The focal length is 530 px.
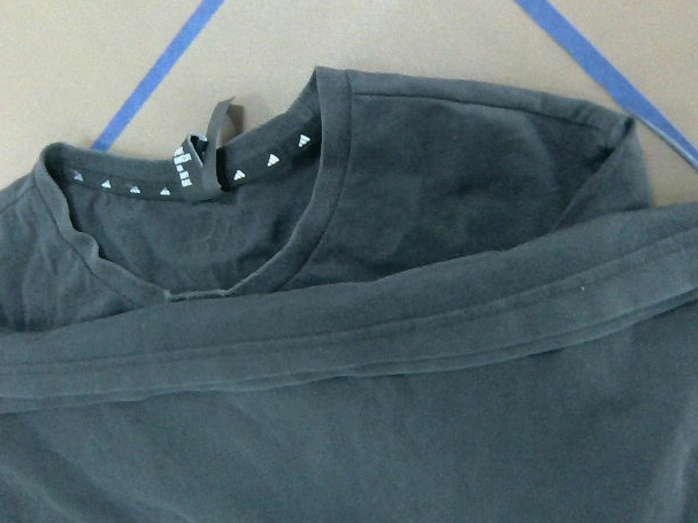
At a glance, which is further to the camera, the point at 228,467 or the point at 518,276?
the point at 228,467

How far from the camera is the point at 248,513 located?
0.29 m

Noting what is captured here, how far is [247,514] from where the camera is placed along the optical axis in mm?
293

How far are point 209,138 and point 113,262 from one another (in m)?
0.10

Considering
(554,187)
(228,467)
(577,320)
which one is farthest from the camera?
(228,467)

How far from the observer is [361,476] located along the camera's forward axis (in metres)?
0.28

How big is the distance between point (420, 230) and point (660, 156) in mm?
114

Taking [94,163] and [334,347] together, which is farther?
[94,163]

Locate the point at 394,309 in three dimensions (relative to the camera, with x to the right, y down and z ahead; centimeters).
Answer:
(2.2, 2.3, 25.6)

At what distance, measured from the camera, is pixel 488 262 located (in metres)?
0.24

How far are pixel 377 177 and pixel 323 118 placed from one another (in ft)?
0.13

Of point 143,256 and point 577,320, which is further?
point 143,256

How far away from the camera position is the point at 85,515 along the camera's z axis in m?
0.34

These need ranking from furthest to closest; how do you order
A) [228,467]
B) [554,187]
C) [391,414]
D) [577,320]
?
[228,467] > [391,414] > [554,187] > [577,320]

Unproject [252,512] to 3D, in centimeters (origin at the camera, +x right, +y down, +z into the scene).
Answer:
(-5.3, 13.8, 29.3)

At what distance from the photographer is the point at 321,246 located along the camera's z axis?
0.28m

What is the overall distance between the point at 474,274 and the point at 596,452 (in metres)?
0.10

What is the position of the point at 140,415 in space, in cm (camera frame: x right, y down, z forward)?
(-12.2, 9.0, 31.1)

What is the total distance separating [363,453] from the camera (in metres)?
0.28

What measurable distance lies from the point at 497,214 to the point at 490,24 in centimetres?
9.1

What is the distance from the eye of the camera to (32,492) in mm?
352

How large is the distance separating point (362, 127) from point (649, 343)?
167 mm

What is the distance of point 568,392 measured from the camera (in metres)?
0.24
